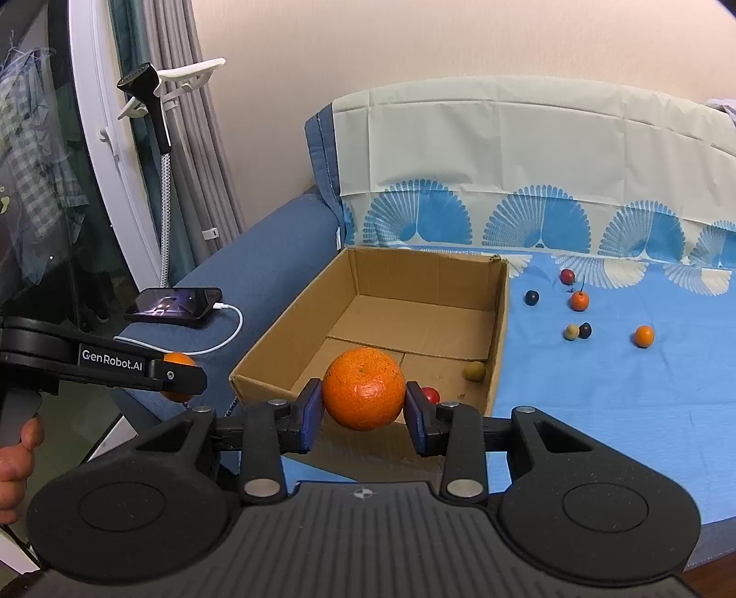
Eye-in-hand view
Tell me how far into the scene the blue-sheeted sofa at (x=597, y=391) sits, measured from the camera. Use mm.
Estimated at 413 mm.
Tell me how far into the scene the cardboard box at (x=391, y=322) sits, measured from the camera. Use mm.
Estimated at 587 mm.
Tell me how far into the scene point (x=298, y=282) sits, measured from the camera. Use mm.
Estimated at 639 mm.
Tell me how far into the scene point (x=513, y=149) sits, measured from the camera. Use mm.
Estimated at 672 mm.
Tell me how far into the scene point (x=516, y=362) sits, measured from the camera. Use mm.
Estimated at 499 mm.
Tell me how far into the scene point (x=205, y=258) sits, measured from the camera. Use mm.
Estimated at 984 mm.
